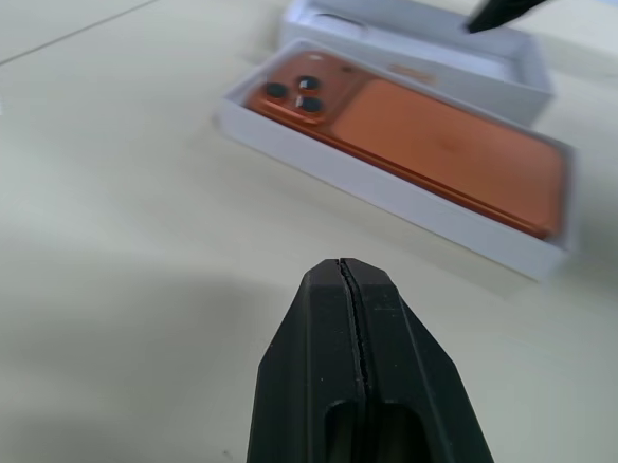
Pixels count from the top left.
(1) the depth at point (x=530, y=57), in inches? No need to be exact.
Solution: The depth is 13 inches.
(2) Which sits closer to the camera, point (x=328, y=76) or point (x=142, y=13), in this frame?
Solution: Point (x=328, y=76).
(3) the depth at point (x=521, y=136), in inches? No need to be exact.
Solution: Around 9 inches.
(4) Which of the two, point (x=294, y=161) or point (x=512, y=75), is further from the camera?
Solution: Point (x=512, y=75) lies farther out.
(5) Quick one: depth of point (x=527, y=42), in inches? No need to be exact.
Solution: The depth is 14 inches.
